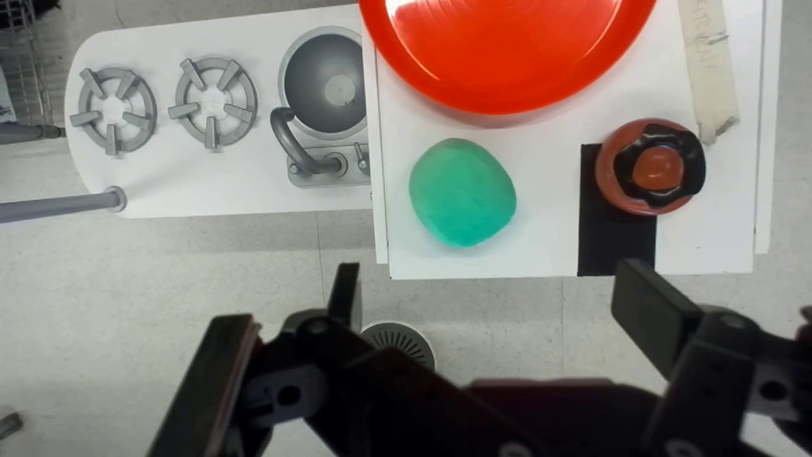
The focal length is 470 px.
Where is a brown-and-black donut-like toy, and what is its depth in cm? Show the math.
Pixel: (649, 164)
Endpoints: (650, 118), (650, 215)
Apparent size = 215 - 118 = 97 px
True size ≈ 5.7 cm
Distance = focal length · true size / apparent size = 470 · 5.7 / 97 = 27.6 cm
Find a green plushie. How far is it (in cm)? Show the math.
Pixel: (460, 185)
Endpoints: (427, 151), (494, 234)
Apparent size = √((494 - 427)² + (234 - 151)²) = 107 px
True size ≈ 6.4 cm
Distance = focal length · true size / apparent size = 470 · 6.4 / 107 = 28.1 cm
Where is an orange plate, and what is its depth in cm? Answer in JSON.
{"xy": [497, 56], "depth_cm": 29.9}
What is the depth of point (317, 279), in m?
1.206
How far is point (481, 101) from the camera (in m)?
0.296
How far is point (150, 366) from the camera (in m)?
1.311
